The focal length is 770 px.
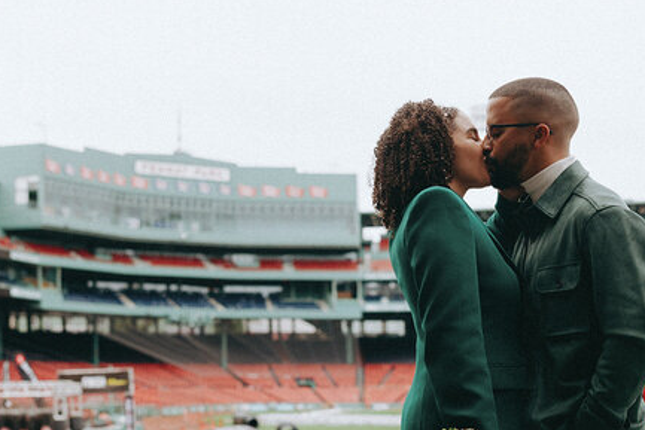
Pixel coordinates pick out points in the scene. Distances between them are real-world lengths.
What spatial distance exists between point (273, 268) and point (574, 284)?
5128 centimetres

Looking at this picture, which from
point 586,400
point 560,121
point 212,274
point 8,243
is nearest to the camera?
point 586,400

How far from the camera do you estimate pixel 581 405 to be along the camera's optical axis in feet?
6.04

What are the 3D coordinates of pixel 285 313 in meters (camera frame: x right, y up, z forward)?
(-2.43, -6.45, 50.14)

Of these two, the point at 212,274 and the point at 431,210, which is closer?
the point at 431,210

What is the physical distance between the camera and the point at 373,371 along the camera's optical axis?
46.9m

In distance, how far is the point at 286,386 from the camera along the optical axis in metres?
43.6

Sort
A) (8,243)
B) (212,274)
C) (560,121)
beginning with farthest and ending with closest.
(212,274), (8,243), (560,121)

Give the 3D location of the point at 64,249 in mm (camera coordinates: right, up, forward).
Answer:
(-16169, -2190, 48545)

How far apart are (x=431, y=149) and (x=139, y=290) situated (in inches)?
1957

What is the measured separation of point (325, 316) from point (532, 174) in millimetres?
48351

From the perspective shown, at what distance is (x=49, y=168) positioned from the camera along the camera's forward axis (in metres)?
47.2

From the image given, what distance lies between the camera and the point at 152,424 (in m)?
26.6

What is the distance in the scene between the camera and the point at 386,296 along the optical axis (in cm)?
5163

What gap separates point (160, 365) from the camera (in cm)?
4435

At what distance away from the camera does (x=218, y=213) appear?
53.6 meters

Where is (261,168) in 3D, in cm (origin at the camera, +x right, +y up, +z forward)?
(-436, 324, 5581)

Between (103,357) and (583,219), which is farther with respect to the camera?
(103,357)

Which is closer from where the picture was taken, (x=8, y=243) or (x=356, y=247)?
(x=8, y=243)

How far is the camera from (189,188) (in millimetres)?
53569

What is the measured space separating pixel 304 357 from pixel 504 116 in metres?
47.5

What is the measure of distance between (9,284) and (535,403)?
4187cm

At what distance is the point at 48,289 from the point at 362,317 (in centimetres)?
1979
